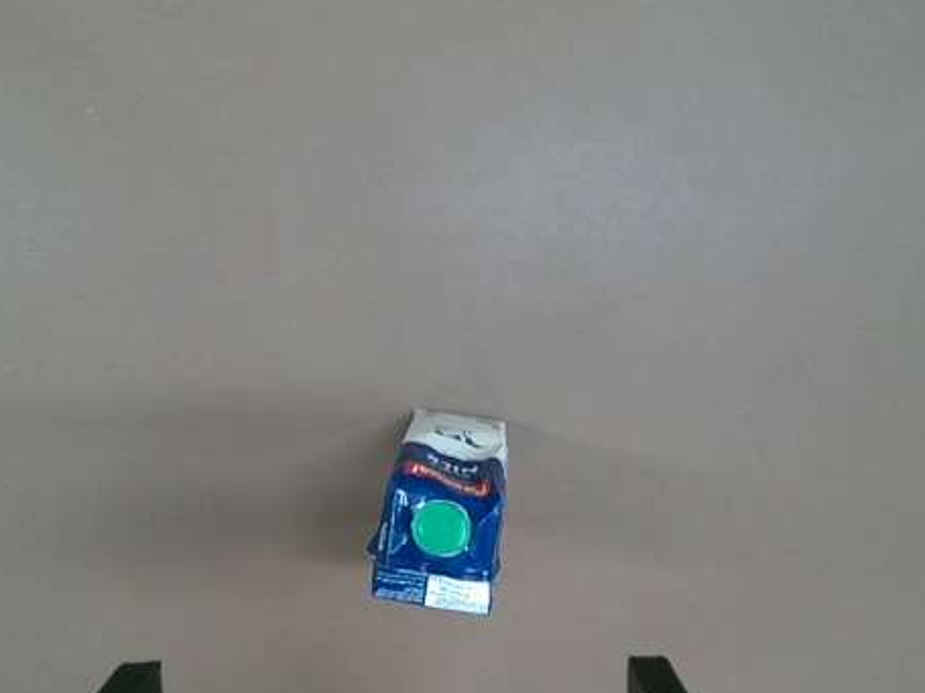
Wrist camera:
* **fingertip-to-green cap near (x=440, y=525) distance:** 290 mm
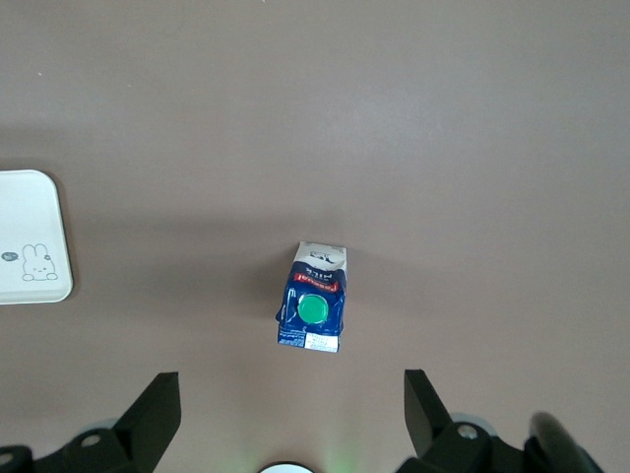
* **fingertip-to-green cap near (x=313, y=305) distance:** 263 mm
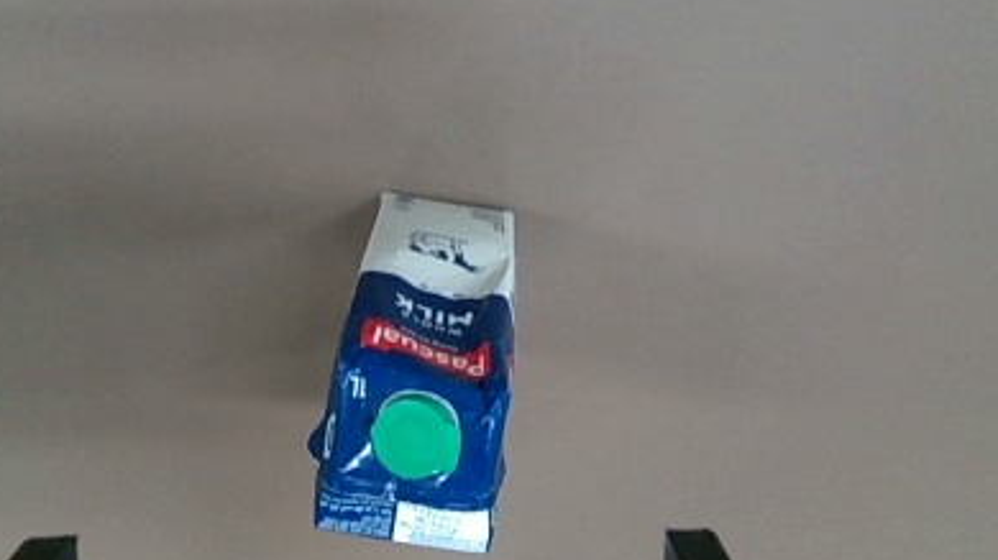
* **fingertip-to-green cap near (x=418, y=428) distance:** 213 mm
